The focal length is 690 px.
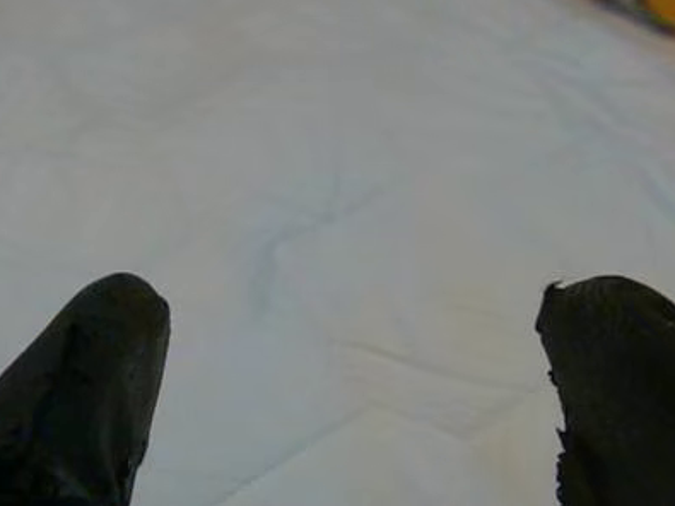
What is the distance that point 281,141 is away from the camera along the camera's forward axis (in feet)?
1.149

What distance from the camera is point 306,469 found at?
0.773 feet

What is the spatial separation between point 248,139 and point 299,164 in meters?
0.035

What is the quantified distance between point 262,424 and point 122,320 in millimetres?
167

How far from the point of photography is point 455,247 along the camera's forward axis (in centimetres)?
29.4

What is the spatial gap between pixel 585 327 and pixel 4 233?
29.6 centimetres

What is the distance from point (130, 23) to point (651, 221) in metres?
0.331

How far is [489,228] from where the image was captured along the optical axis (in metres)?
0.300

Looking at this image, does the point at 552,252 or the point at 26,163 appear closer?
the point at 552,252

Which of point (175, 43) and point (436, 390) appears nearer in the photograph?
point (436, 390)

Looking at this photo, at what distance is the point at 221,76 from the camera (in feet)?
1.291

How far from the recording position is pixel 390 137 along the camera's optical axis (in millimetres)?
346

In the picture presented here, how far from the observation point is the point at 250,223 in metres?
0.313

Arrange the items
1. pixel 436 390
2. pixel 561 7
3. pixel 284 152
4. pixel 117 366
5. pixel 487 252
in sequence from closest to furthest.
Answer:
1. pixel 117 366
2. pixel 436 390
3. pixel 487 252
4. pixel 284 152
5. pixel 561 7

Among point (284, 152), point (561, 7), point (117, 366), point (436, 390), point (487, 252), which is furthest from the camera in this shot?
point (561, 7)

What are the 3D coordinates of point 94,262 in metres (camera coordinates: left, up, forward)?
(0.107, -0.004, 0.303)

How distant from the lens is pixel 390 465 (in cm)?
23.4

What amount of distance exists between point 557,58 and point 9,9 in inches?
14.18

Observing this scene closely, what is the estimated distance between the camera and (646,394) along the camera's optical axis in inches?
3.00

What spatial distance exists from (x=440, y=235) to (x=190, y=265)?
10.8 centimetres

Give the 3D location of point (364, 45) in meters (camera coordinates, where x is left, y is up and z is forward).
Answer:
(-0.016, 0.120, 0.403)

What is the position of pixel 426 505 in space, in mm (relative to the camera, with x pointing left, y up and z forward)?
(-28, -81, 225)

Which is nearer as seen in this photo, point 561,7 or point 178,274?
point 178,274
